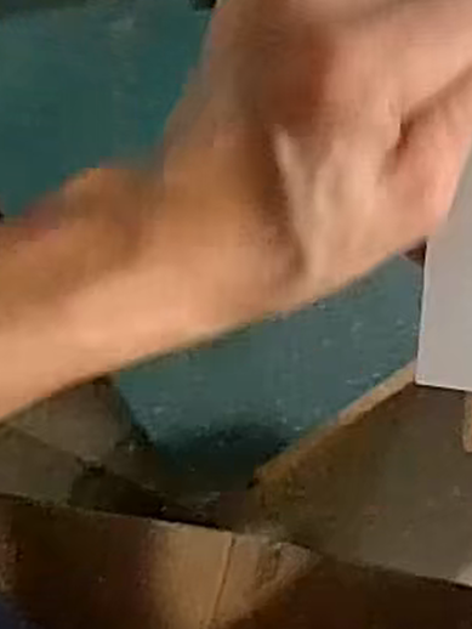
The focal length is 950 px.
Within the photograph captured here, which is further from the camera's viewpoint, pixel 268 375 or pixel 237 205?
pixel 268 375

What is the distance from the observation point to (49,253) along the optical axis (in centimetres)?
25.6

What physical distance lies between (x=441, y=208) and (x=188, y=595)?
0.270 meters

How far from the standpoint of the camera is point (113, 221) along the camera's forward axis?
0.836ft

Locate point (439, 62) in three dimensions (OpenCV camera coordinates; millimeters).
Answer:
(48, -59, 215)

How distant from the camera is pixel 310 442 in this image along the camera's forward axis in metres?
0.647

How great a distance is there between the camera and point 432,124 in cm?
24.4

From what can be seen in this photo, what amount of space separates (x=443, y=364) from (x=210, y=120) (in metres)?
0.108

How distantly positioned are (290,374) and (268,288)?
398 mm

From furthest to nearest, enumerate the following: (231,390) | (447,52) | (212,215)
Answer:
(231,390) → (212,215) → (447,52)

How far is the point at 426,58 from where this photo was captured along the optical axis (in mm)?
213

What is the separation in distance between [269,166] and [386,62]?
0.122 ft

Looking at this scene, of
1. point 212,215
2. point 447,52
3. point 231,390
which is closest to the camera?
point 447,52

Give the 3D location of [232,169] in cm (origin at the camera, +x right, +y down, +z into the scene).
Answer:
(-0.1, -3.5, 23.2)

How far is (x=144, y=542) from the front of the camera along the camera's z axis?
0.456m

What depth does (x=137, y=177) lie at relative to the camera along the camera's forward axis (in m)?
0.256

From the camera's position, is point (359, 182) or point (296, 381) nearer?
point (359, 182)

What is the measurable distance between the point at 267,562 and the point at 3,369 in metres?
0.244

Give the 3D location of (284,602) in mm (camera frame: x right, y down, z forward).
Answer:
(24, 132, 460)

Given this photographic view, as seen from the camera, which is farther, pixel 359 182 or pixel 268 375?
pixel 268 375

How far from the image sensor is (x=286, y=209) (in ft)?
0.744

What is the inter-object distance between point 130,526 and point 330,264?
0.249 m

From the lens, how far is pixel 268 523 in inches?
26.00
